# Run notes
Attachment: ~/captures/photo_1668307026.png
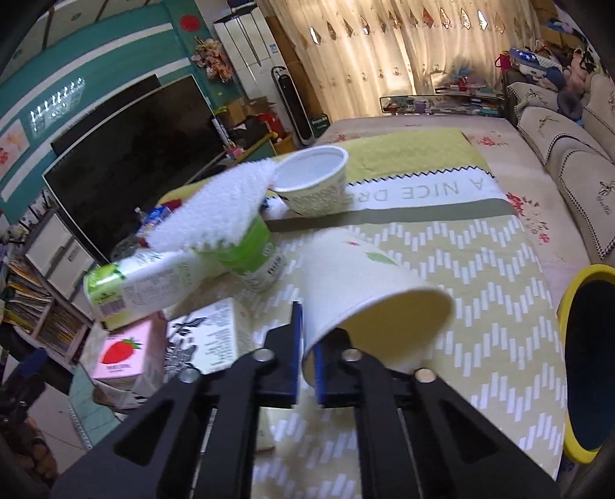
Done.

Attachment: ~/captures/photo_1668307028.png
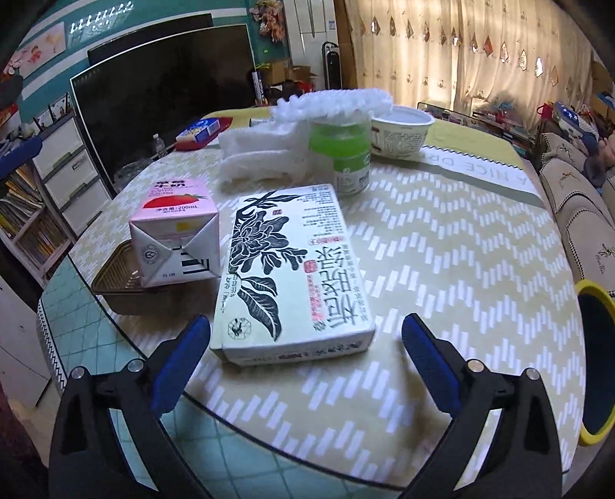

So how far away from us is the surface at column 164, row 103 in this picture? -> 1199 mm.
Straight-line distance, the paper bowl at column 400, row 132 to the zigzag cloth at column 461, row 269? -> 156 mm.
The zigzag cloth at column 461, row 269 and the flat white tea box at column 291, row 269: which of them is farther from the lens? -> The zigzag cloth.
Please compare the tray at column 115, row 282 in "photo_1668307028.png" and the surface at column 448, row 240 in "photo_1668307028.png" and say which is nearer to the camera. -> The tray at column 115, row 282 in "photo_1668307028.png".
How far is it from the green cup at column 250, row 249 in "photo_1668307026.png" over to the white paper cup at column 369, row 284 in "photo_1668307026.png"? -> 120 mm.
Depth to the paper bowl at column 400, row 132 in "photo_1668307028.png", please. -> 216 mm.
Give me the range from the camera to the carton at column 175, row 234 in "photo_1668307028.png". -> 107 mm.
